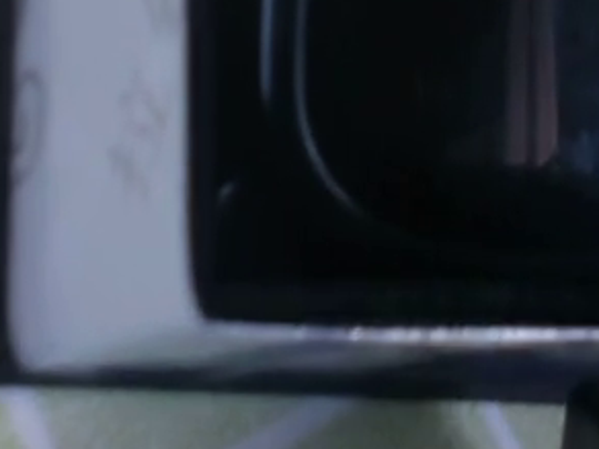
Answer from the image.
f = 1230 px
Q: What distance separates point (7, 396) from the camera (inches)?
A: 4.4 inches.
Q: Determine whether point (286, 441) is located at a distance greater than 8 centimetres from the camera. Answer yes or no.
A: Yes.
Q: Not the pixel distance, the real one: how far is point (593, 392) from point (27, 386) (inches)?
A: 2.0 inches.
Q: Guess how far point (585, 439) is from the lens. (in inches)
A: 4.2 inches.
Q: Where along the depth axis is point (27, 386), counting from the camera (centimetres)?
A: 11.3 centimetres.
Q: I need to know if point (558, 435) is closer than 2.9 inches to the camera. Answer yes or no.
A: No.
